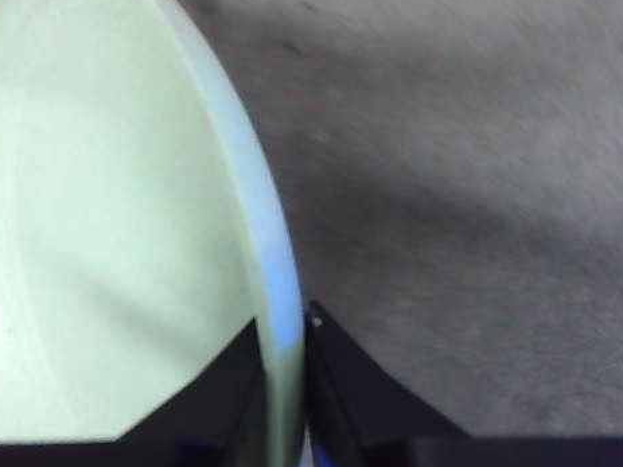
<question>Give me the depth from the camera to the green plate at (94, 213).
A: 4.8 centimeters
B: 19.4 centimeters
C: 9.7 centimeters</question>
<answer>B: 19.4 centimeters</answer>
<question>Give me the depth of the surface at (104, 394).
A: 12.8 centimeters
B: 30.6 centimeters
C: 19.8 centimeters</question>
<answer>C: 19.8 centimeters</answer>
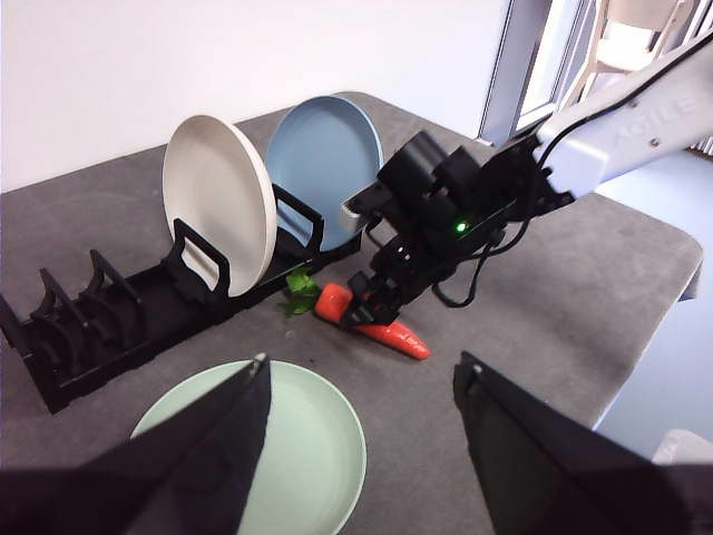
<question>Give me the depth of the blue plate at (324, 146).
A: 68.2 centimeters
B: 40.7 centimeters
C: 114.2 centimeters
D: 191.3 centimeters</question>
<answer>A: 68.2 centimeters</answer>
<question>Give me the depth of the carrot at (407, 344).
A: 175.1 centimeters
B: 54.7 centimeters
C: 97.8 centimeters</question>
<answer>B: 54.7 centimeters</answer>
